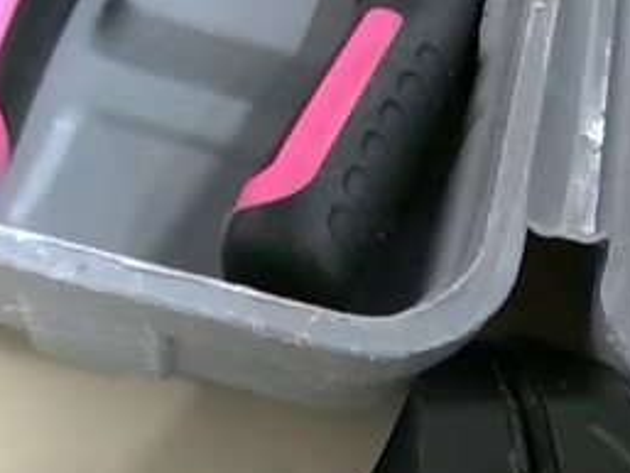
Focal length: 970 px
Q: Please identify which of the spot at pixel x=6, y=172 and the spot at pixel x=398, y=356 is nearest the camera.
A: spot at pixel x=398, y=356
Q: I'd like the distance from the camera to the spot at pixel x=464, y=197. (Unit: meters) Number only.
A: 0.093
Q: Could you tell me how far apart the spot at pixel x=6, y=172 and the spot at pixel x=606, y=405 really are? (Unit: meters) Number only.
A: 0.062
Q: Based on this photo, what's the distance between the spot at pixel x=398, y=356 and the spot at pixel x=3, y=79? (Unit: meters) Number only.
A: 0.045
